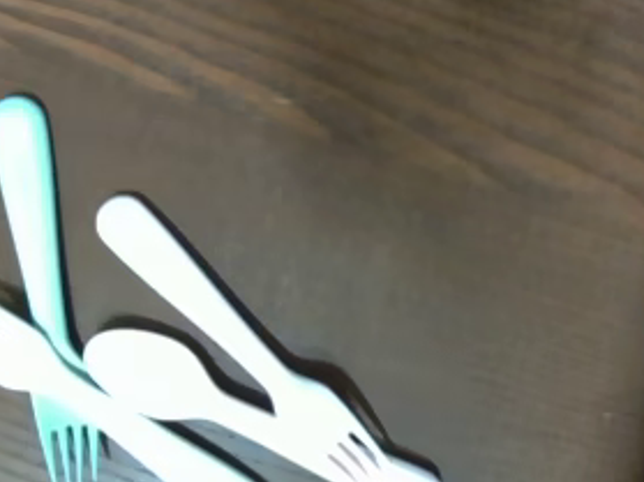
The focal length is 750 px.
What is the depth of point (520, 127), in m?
0.32
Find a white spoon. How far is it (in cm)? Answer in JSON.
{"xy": [146, 370], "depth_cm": 30.7}
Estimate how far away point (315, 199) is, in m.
0.32
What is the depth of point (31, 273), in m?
0.31
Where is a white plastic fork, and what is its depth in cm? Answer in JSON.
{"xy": [310, 411], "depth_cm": 30.4}
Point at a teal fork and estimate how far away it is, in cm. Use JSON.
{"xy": [19, 116], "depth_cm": 30.4}
